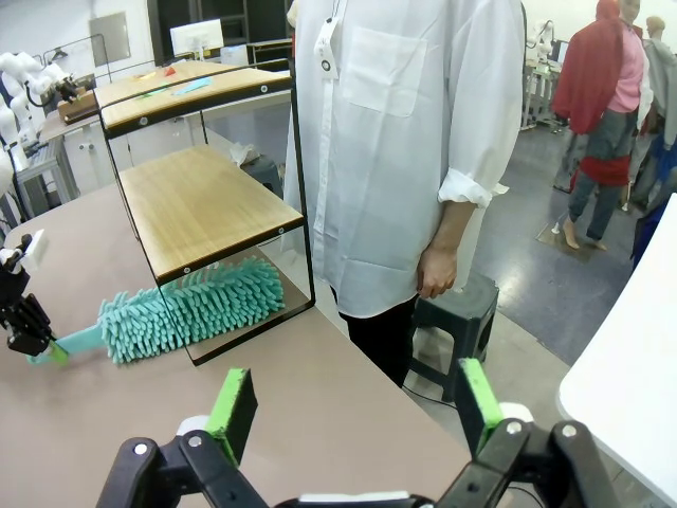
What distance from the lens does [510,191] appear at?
2.647 meters

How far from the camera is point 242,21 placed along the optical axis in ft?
19.499

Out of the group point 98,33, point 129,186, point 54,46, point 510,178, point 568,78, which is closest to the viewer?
point 129,186

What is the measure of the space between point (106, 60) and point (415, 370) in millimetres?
6207

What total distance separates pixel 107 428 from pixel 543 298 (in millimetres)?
1873

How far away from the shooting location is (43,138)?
161.4 cm

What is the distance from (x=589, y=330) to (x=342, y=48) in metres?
1.676

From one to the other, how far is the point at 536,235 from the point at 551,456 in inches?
94.55

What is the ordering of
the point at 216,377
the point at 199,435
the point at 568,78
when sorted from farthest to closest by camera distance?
the point at 568,78
the point at 216,377
the point at 199,435

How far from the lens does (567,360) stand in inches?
55.79

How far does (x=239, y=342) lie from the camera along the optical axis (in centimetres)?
53.2

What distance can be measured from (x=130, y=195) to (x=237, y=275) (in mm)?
243

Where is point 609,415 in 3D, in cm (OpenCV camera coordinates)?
(36.6, 20.8, 39.6)

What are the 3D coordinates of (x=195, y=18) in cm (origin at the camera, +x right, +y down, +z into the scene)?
(-249.2, -419.4, 531.4)

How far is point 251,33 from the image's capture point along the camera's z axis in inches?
241.50

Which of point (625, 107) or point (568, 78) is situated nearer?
point (625, 107)

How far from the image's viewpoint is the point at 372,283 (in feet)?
2.398

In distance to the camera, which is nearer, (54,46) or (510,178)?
(510,178)

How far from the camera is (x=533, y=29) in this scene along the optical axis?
336.9cm

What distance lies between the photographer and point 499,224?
2280mm

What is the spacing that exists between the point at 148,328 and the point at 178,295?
6.7 centimetres

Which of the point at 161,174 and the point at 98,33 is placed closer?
the point at 161,174

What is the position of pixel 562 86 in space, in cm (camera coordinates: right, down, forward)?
(124.1, -98.1, 172.1)
